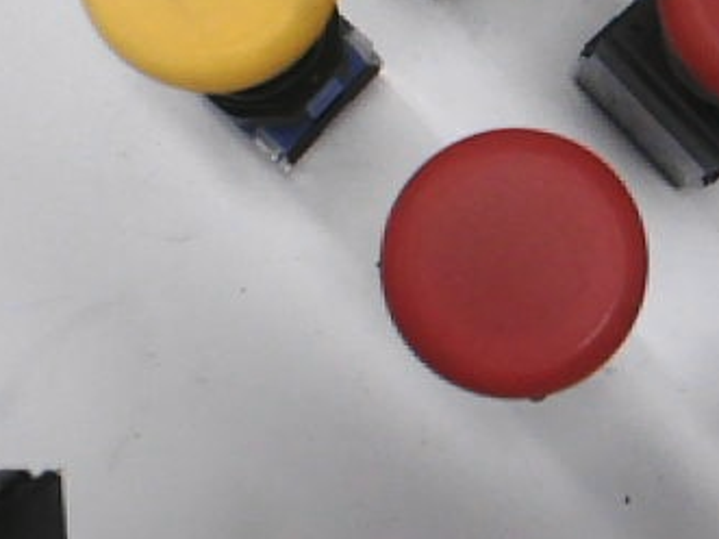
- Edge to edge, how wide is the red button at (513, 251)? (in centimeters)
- 4 cm wide.
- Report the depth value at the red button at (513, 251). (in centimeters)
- That's 15 cm.
